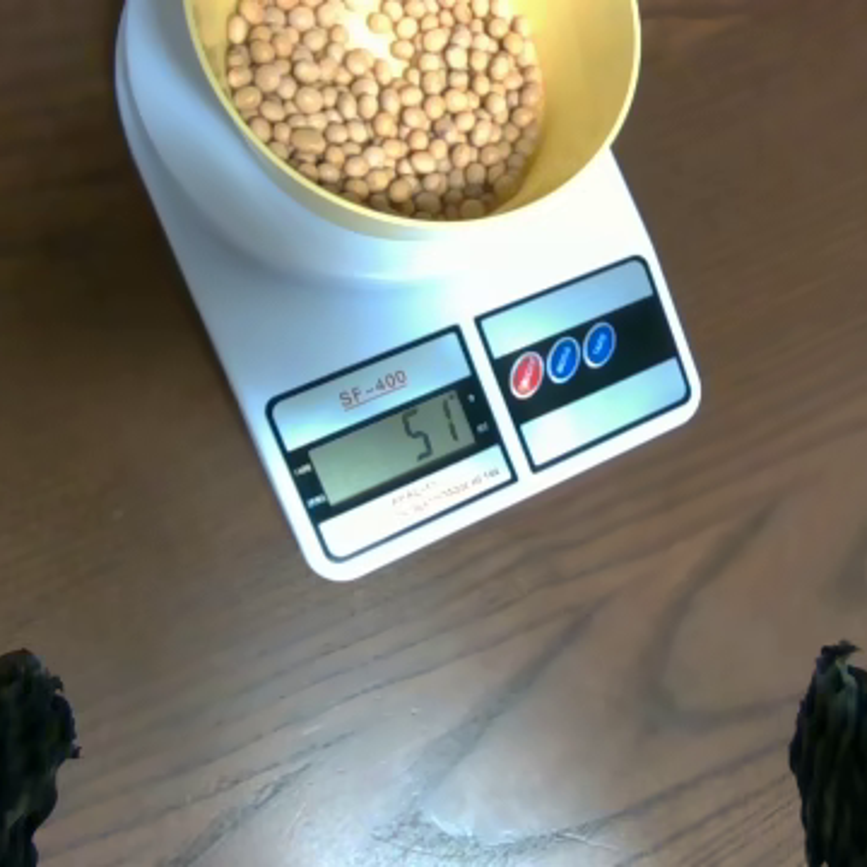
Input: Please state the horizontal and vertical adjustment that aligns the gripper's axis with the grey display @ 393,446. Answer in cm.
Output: left: 1.4 cm, down: 4.1 cm
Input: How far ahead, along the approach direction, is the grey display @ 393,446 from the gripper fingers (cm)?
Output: 15.1 cm
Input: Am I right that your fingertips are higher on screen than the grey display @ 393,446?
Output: no
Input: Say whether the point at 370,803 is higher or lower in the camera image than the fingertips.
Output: lower
